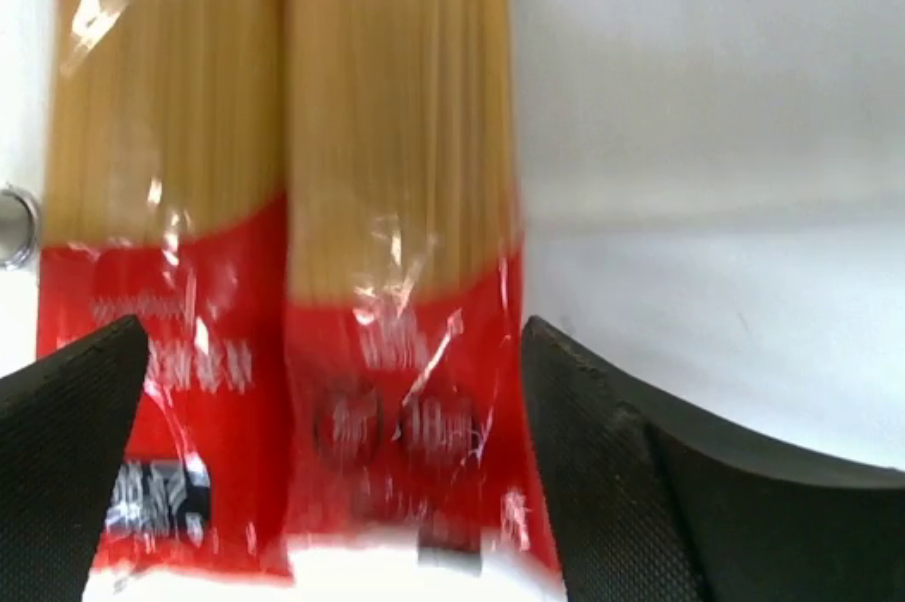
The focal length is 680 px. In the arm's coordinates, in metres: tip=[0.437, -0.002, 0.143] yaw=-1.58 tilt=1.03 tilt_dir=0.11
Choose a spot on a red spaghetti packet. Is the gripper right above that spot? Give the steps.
Red spaghetti packet: pixel (408, 399)
Going straight down, the gripper lands at: (360, 330)
Gap right in the picture ≈ 0.013 m
Gap up in the picture ≈ -0.019 m
Picture right, in the arm's axes = (cos(yaw), sin(yaw)) = (cos(-1.58), sin(-1.58)) = (-0.009, -1.000)
Picture up, in the arm's axes = (-sin(yaw), cos(yaw)) = (1.000, -0.009)
Move = gap right × picture right + gap up × picture up = 0.013 × (-0.009, -1.000) + (-0.019) × (1.000, -0.009) = (-0.019, -0.013) m
New position = tip + move = (0.437, -0.002) + (-0.019, -0.013) = (0.418, -0.015) m
Distance to move = √((-0.019)² + (-0.013)²) = 0.023 m
Lined up (within 0.02 m)? 0.023 ≥ 0.02, so no
